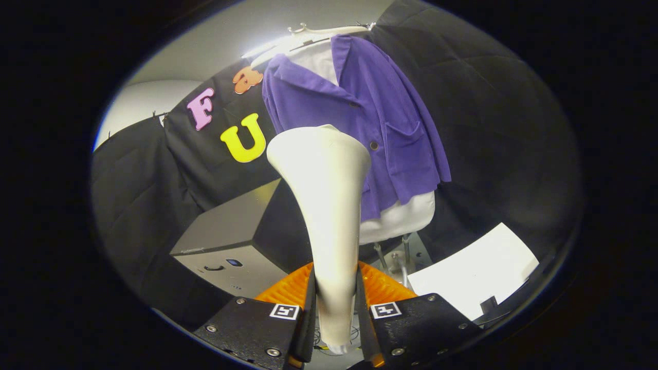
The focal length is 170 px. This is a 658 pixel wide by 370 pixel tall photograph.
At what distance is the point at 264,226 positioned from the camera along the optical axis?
35.2 centimetres

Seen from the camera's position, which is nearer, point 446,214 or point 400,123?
point 400,123

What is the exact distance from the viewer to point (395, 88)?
306 millimetres

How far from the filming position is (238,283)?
41.4cm

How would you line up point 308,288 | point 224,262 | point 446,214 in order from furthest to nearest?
point 446,214 → point 224,262 → point 308,288

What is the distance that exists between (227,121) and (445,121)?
1273 millimetres

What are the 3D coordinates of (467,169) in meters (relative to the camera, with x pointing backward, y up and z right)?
(-0.640, 0.129, 0.669)

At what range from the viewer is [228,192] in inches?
39.86

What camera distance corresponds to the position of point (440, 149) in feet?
1.20

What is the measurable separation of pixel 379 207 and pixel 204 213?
0.71 meters

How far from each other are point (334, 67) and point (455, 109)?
60.9cm

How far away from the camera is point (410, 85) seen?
300 mm

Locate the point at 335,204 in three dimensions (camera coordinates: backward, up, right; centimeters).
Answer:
(-11.7, -1.0, 0.2)

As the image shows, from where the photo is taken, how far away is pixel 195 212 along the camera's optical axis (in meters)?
0.90

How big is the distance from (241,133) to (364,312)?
114.2cm

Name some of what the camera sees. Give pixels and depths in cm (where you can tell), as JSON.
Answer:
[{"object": "white hanger", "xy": [308, 36]}, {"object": "white sheet", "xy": [473, 272]}, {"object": "white form", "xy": [401, 218], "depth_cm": 45.6}, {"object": "grey box", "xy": [231, 241], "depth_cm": 30.8}, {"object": "jacket", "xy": [370, 118], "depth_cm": 35.2}, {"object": "steamer", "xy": [326, 205], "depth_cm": 11.7}]

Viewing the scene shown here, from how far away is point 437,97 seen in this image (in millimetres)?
590

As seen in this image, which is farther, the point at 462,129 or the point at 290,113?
the point at 462,129
